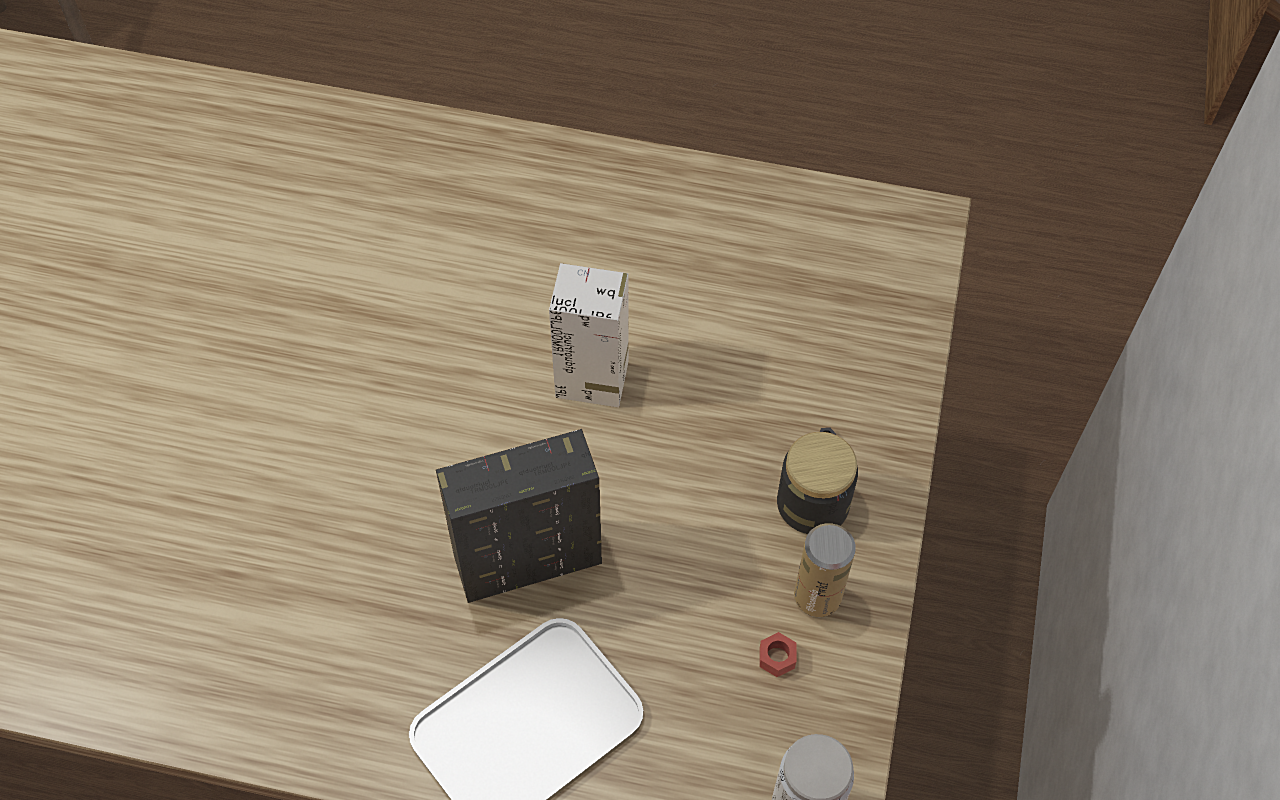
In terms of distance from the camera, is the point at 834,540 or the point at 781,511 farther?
the point at 781,511

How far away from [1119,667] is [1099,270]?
1.208 metres

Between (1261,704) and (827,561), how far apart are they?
1.514 feet

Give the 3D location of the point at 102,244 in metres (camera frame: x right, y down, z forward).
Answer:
(-0.675, -0.195, 2.056)

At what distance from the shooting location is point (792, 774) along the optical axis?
5.175ft

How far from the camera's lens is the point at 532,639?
1788 millimetres

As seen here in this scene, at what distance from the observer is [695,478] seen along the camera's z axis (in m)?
1.894

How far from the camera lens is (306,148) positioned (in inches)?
84.13

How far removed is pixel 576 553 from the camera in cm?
179.3

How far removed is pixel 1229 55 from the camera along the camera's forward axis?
3.064m

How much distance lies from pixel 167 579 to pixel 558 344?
20.01 inches

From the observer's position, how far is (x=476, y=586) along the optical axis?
1.783m

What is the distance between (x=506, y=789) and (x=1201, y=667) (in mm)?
710

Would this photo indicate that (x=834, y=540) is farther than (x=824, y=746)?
Yes

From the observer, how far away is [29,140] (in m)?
2.140

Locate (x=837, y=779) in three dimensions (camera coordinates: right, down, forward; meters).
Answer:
(0.190, 0.365, 1.575)

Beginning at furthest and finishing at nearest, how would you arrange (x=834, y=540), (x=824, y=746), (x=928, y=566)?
1. (x=928, y=566)
2. (x=834, y=540)
3. (x=824, y=746)
